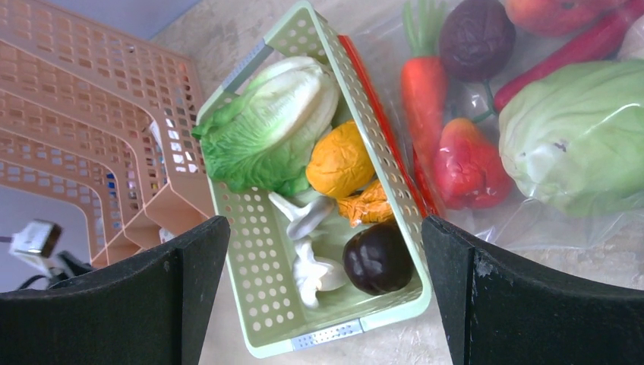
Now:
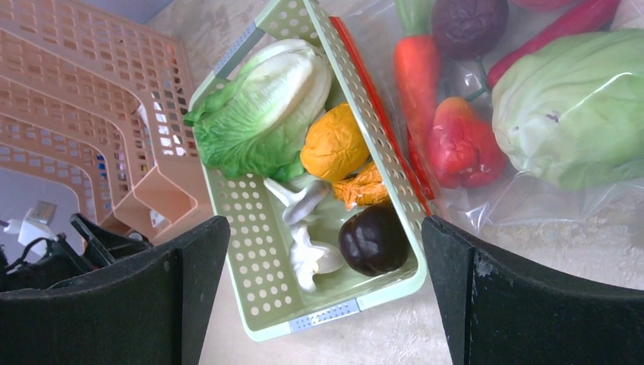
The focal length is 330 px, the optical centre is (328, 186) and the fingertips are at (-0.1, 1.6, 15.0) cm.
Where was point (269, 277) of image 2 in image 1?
[271, 291]
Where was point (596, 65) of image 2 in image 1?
[603, 95]
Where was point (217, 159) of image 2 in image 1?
[223, 172]
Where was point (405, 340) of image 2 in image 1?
[408, 360]
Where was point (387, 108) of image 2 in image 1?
[393, 127]
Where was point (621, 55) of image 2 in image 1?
[628, 86]
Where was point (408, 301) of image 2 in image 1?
[411, 321]
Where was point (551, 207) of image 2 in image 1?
[558, 233]
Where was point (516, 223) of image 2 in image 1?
[522, 248]
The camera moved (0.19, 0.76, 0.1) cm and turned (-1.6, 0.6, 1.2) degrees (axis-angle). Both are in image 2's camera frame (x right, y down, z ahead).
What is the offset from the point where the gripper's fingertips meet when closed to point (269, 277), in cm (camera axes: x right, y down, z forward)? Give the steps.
In image 1: (271, 291)
Lens distortion: small
Corrected for the turn = (271, 291) rotated by (1.6, -0.6, -1.2) degrees = (270, 282)
Parallax in y = 282 - 277 = 5 px, too small to triangulate
Estimated depth ≈ 36.9 cm
Right of the camera = (x - centre x) × depth / focal length = (269 - 328) × 36.9 / 330 = -6.6 cm
Down from the camera = (y - centre y) × depth / focal length = (277 - 186) × 36.9 / 330 = 10.2 cm
From the fingertips = (right, down, depth) - fingertips = (-6.6, 10.2, 36.9) - (-0.1, 1.6, 15.0) = (-6.5, 8.6, 21.9) cm
Between the fingers? no
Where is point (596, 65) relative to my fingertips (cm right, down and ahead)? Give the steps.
In image 1: (603, 95)
Lens distortion: too large to triangulate
Estimated depth ≈ 16.0 cm
Right of the camera ≈ 13.3 cm
Down from the camera ≈ -6.0 cm
From the fingertips = (right, down, depth) - fingertips = (13.3, -6.0, 16.0) - (-0.1, 1.6, 15.0) = (13.4, -7.6, 1.0) cm
Between the fingers? no
